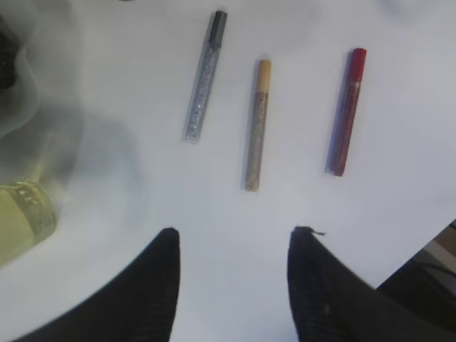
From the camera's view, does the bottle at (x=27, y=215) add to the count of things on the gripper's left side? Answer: yes
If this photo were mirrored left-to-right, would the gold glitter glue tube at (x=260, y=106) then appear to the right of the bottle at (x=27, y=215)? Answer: no
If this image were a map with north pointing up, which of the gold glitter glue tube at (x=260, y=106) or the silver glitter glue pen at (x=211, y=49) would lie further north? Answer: the silver glitter glue pen
